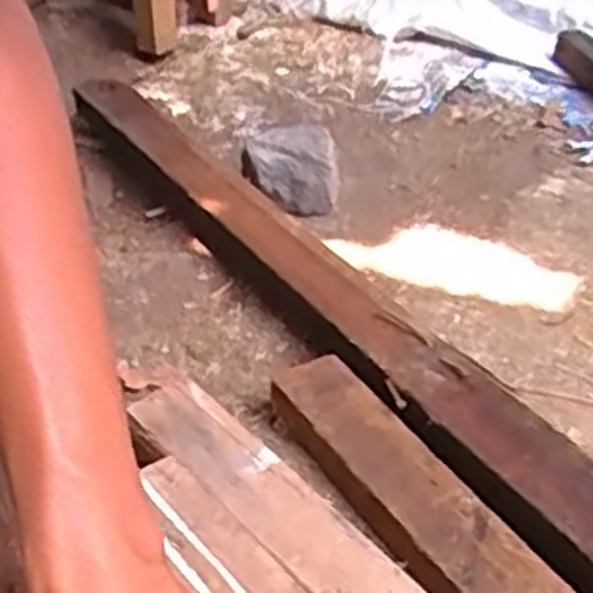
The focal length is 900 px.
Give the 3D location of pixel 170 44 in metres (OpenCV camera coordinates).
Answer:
(-0.175, -0.341, 1.304)

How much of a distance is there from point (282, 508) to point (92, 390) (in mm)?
279

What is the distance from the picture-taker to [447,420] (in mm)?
646

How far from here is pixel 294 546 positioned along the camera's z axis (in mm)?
570

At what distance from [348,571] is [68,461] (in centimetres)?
28.1

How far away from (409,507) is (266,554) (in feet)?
0.34

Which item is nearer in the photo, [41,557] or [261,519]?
[41,557]

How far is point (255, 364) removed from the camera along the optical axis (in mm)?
784

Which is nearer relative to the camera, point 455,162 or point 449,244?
point 449,244

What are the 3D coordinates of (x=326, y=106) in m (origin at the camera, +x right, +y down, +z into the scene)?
(0.036, -0.233, 1.177)

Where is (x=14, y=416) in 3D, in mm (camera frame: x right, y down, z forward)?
(-106, 45, 333)

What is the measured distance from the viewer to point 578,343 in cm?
78.9

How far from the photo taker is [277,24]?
4.595 ft

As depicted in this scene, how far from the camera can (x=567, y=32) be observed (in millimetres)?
1250

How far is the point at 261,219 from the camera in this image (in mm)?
873

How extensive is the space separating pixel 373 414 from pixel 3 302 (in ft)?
1.25

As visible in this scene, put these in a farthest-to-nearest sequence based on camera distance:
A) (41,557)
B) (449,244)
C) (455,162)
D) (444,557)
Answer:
(455,162)
(449,244)
(444,557)
(41,557)

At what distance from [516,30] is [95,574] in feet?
3.84

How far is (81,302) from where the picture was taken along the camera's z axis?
0.37 meters

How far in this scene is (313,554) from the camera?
0.56 metres

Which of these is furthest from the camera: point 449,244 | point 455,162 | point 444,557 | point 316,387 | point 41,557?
point 455,162

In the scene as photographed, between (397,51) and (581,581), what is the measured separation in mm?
930

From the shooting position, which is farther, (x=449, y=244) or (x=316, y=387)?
(x=449, y=244)
